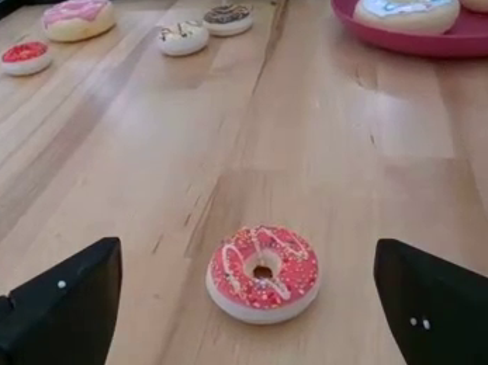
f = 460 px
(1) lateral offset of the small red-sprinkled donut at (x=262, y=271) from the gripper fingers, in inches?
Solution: right by 0.5 inches
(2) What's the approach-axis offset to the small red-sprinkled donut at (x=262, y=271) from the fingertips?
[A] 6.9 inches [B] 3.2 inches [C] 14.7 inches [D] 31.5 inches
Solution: B
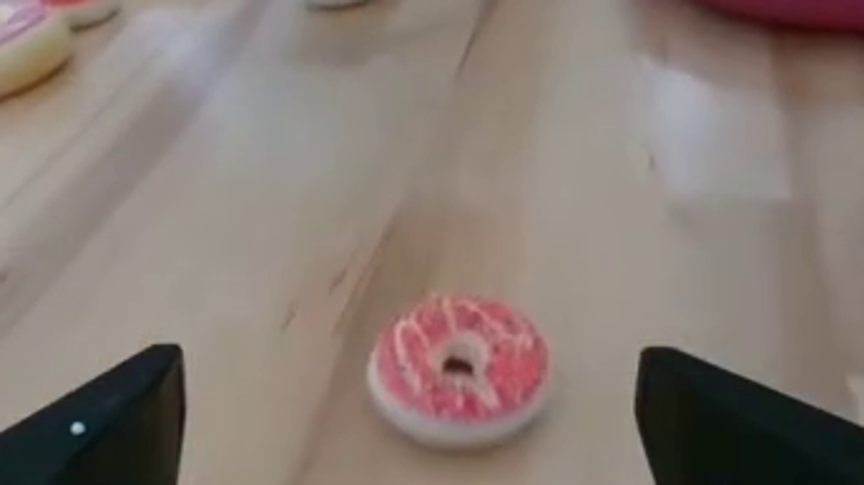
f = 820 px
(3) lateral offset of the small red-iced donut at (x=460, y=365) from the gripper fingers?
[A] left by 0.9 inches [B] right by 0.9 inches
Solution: B
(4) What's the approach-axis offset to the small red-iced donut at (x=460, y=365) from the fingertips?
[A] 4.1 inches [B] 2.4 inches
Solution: A
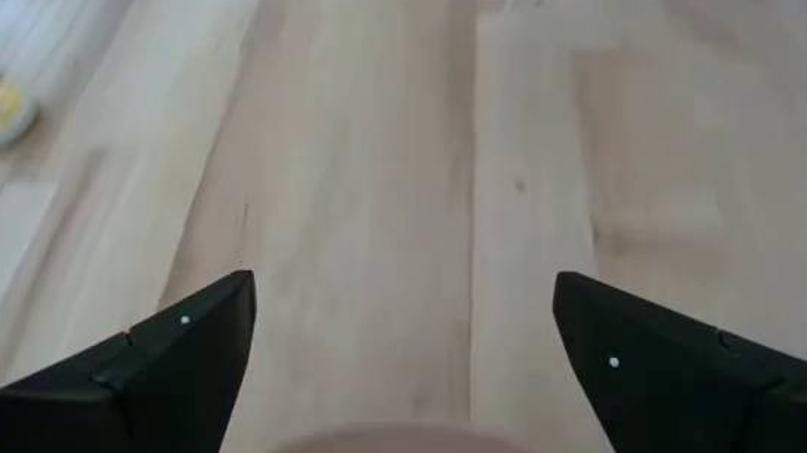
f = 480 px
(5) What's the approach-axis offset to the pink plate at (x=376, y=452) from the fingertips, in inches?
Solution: 1.2 inches
